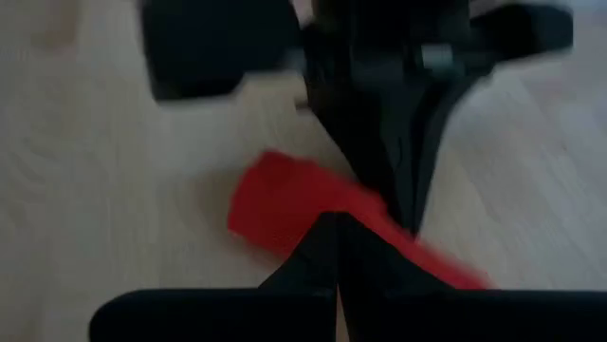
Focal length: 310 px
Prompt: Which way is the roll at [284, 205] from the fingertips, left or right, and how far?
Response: 1.9 cm to the left.

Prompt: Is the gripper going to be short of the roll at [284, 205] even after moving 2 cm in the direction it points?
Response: No.

